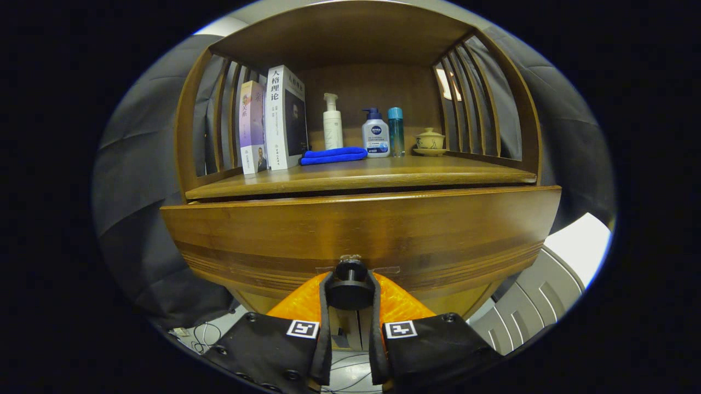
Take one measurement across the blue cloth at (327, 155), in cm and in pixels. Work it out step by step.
Actual span ≈ 13.5 cm
Endpoints: (300, 158), (367, 152)
Apparent span = sqrt((367 - 300)^2 + (158 - 152)^2) = 67 px
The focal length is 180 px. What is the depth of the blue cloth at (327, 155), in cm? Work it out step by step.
Distance from the camera = focal length * actual span / apparent span = 180 * 13.5 / 67 = 36.3 cm
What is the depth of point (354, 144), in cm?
48.4
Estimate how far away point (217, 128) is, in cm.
24.5
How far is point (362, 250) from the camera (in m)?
0.153
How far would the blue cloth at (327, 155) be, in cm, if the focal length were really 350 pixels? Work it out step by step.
Distance from the camera = focal length * actual span / apparent span = 350 * 13.5 / 67 = 70.5 cm
